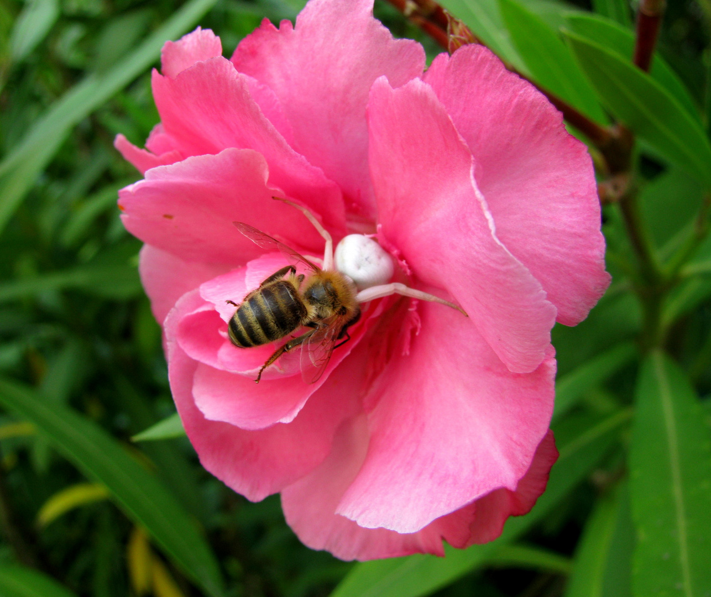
[request] Quick one: depth of the green leaf located at <626, 52>? (in cm) A rough figure will do. Spell it out.
[reply] ten centimetres
[request] Estimate, in the real 3D scene, the distance from the white crab spider located at <365, 265> to the green leaf located at <626, 52>. (in cm) A rough figure will do. Spell it out.
[reply] four centimetres
[request] the depth at the pink petal located at <451, 223>? (in cm) A rough figure will do. Spell it out.
[reply] seven centimetres
[request] how far is the bee located at <314, 297> from the pink petal located at <451, 223> in real life
(in cm) A rough figure will do. Spell it out.
[reply] two centimetres
